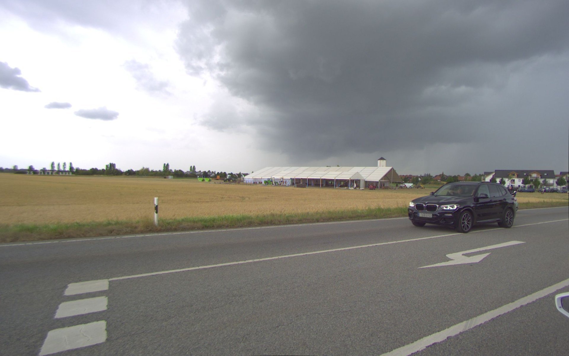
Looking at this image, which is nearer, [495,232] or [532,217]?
[495,232]

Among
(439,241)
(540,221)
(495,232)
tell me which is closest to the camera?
(439,241)

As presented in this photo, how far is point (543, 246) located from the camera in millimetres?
7253

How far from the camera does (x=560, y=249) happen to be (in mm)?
6883

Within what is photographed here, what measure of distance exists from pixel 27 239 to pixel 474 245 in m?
10.8

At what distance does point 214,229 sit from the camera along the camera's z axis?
8.95m

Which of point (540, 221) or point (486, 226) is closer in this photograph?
point (486, 226)

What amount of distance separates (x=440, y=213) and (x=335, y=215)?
13.3 ft

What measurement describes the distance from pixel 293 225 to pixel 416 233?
3877mm

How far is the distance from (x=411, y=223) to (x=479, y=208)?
2.25m

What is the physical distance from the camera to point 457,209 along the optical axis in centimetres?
1024

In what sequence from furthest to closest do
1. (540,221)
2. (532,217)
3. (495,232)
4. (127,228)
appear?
(532,217) → (540,221) → (495,232) → (127,228)

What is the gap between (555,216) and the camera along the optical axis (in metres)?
14.2

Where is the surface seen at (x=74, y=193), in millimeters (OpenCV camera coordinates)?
(-20476, 1207, 28143)

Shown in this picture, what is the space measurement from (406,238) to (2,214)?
15.1 metres

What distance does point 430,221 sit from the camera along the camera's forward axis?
11.5 m

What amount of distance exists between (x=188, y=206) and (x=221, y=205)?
6.19 feet

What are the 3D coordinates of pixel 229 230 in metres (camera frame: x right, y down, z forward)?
(-1.73, 1.45, 8.86)

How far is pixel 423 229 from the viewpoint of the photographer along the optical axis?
9.44 meters

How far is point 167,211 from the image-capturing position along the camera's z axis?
14.1 metres

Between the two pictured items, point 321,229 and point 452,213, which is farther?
point 452,213

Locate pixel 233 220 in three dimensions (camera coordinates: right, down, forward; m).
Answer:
(-1.89, 1.37, 10.31)

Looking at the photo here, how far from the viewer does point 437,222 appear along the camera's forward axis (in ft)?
37.0
